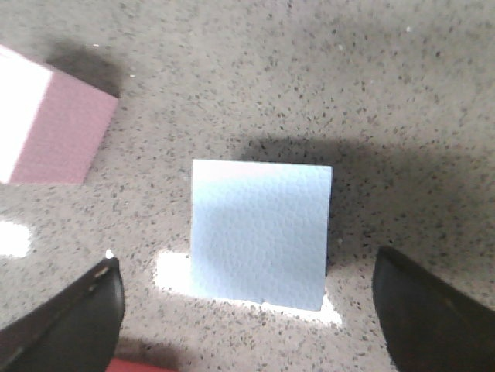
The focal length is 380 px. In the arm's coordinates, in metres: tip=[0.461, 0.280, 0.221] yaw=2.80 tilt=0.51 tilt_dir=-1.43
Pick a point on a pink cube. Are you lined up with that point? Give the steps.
Pink cube: pixel (56, 116)
Going straight down, the gripper lands at: (279, 263)
Gap right in the image ~ -0.114 m
Gap up in the image ~ 0.072 m
Image right, in the arm's axes = (cos(yaw), sin(yaw)) = (cos(2.80), sin(2.80)) = (-0.942, 0.335)
Image up, in the arm's axes = (-sin(yaw), cos(yaw)) = (-0.335, -0.942)
Move = gap right * image right + gap up * image up = -0.114 * (-0.942, 0.335) + 0.072 * (-0.335, -0.942) = (0.083, -0.106) m
Target = tip + move = (0.461, 0.280) + (0.083, -0.106) = (0.544, 0.174) m
Distance to move = sqrt(0.083**2 + (-0.106)**2) = 0.135 m
Lined up (within 0.02 m)? 0.135 >= 0.02, so no
